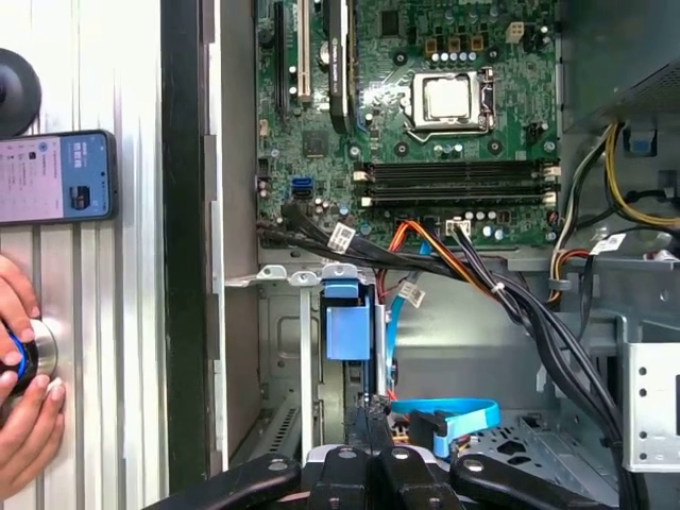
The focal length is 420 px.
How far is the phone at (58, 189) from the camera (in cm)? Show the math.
Real size ≈ 7.8 cm
Opposite edges: (55, 134), (60, 222)
Size in pixels = √((60 − 55)² + (222 − 134)²) = 88 px
Distance = focal length × real size ÷ size in pixels = 420 × 7.8 ÷ 88 = 37.2 cm
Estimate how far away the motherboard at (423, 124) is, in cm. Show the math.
Real size ≈ 24.3 cm
Opposite edges: (259, 124), (557, 124)
Size in pixels = 557 − 259 = 298 px
Distance = focal length × real size ÷ size in pixels = 420 × 24.3 ÷ 298 = 34.2 cm
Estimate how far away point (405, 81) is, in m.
0.345
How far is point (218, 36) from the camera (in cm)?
20.2
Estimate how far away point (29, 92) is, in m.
0.380
